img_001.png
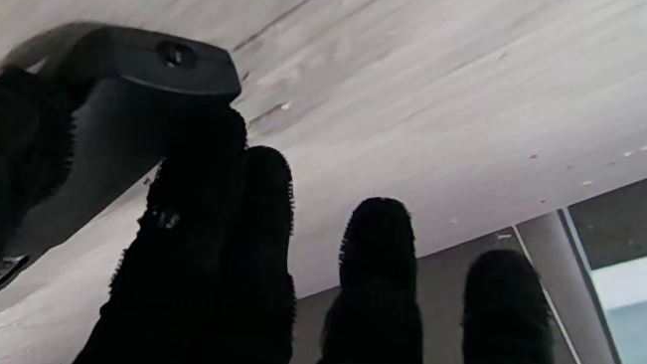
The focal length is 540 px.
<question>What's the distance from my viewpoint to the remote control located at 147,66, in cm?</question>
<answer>9.9 centimetres.</answer>
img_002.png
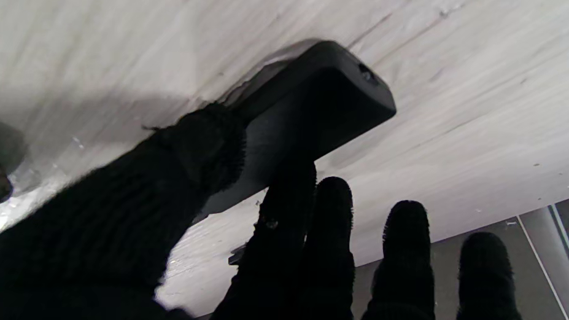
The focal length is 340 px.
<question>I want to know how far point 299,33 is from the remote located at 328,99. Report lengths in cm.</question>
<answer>2.1 centimetres.</answer>
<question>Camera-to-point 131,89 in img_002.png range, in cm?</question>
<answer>9.4 centimetres.</answer>
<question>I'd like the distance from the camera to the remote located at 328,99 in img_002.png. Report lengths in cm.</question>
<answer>9.9 centimetres.</answer>
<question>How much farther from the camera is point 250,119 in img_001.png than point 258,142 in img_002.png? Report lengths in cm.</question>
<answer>3.5 centimetres.</answer>
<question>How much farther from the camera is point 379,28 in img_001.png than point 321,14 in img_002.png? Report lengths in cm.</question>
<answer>4.6 centimetres.</answer>
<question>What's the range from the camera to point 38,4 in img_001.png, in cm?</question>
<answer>8.2 centimetres.</answer>
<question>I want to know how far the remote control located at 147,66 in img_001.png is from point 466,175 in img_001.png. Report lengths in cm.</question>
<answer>19.9 centimetres.</answer>
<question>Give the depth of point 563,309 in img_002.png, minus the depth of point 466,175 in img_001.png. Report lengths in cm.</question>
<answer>4.8 centimetres.</answer>
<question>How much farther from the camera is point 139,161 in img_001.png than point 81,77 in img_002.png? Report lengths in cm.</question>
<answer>3.7 centimetres.</answer>
